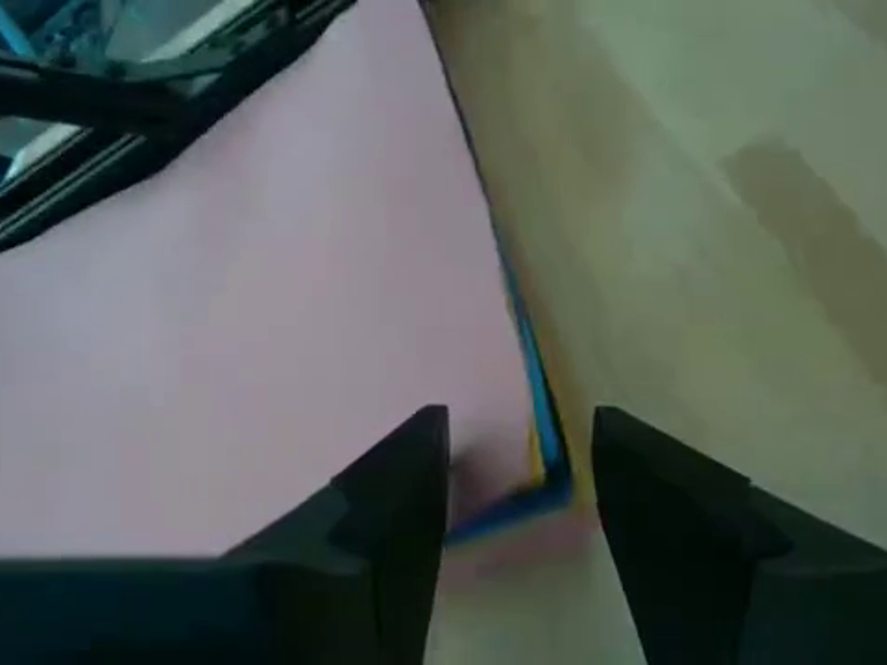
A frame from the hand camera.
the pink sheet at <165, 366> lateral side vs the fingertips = Left
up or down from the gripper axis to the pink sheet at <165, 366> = Down
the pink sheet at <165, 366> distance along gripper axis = 0.076 metres
